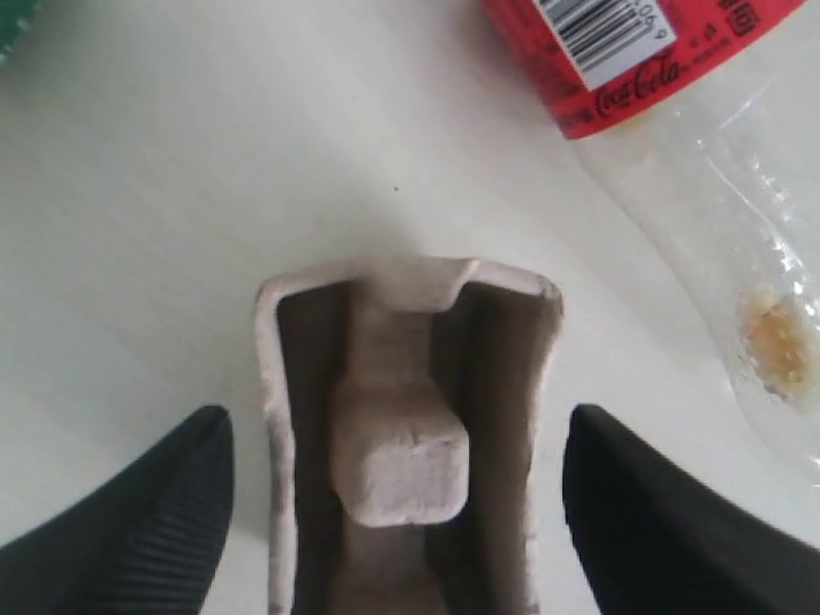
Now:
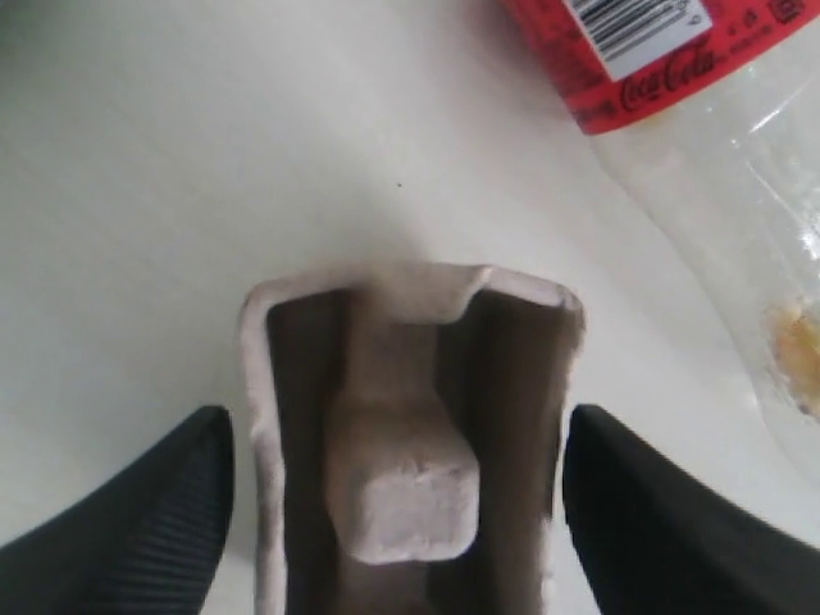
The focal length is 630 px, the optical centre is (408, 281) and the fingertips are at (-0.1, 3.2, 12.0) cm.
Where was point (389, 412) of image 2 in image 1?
[387, 392]
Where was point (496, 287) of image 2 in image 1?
[482, 279]
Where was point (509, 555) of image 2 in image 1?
[496, 520]
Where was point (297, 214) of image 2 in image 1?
[301, 217]
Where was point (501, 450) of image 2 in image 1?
[488, 426]
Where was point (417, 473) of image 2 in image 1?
[412, 444]
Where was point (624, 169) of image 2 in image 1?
[603, 171]
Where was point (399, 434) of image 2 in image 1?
[396, 411]
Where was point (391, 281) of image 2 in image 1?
[388, 274]
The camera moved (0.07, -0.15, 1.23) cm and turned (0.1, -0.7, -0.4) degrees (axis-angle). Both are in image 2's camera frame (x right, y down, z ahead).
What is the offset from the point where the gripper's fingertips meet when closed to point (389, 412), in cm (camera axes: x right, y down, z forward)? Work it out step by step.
In image 1: (387, 392)
Lens distortion: small
With the camera's turn undone = (387, 392) rotated by (-0.1, 0.7, 0.4) degrees = (394, 393)
Parallax in y = 393 - 412 = -19 px
Pixels from centre = 393 - 281 = 112 px
Depth = (focal length * move down - pixels from centre * move ahead) / parallax = (630 * (-0.15) - 112 * 1.23) / (-19) = (-94.5 - 137.76) / (-19) = -232.26 / (-19) = 12.2 cm
Right of the camera = (x - centre x) * depth / focal length = (389 - 408) * 12.2 / 630 = -0.4 cm
Down from the camera = (y - centre y) * depth / focal length = (412 - 281) * 12.2 / 630 = 2.5 cm
From the fingertips = (right, down, depth) - fingertips = (-0.4, 2.5, 12.2) - (-0.1, 3.2, 12.0) = (-0.3, -0.7, 0.2) cm
Between the fingers? yes
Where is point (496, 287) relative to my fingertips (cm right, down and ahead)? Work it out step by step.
In image 1: (482, 279)
Lens distortion: small
With the camera's turn undone = (482, 279) rotated by (-0.1, 0.7, 0.4) degrees = (490, 281)
Parallax in x = 490 - 496 = -6 px, too small to triangulate
Depth by eye ~ 11.5 cm
Right of the camera = (x - centre x) * depth / focal length = (496 - 408) * 11.5 / 630 = 1.6 cm
Down from the camera = (y - centre y) * depth / focal length = (287 - 281) * 11.5 / 630 = 0.1 cm
From the fingertips = (right, down, depth) - fingertips = (1.6, 0.1, 11.5) - (-0.1, 3.2, 12.0) = (1.7, -3.1, -0.5) cm
Between the fingers? no
